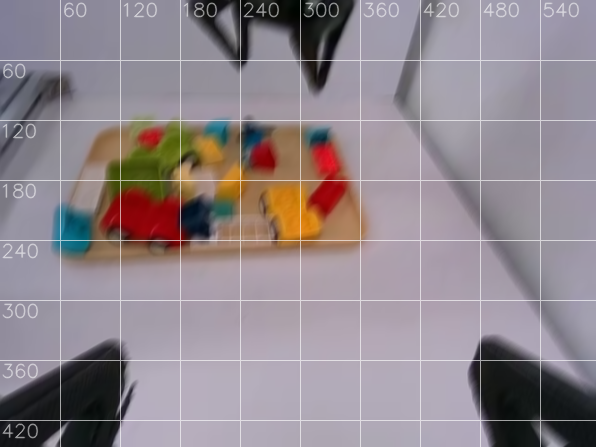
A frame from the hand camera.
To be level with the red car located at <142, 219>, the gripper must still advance 312 mm.
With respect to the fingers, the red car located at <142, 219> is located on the left.
